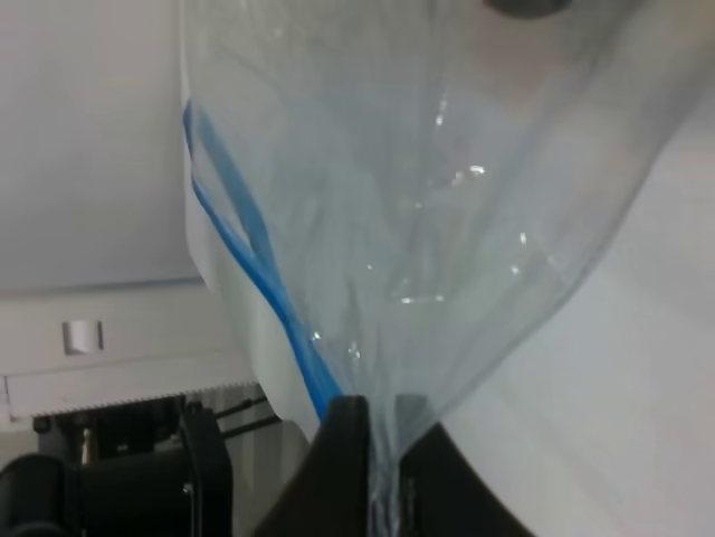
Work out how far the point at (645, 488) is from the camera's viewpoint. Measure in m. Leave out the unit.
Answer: 0.179
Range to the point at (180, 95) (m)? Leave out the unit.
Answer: 0.833
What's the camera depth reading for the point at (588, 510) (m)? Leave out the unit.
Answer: 0.083
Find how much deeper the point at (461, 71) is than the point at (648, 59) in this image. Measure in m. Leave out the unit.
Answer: 0.073
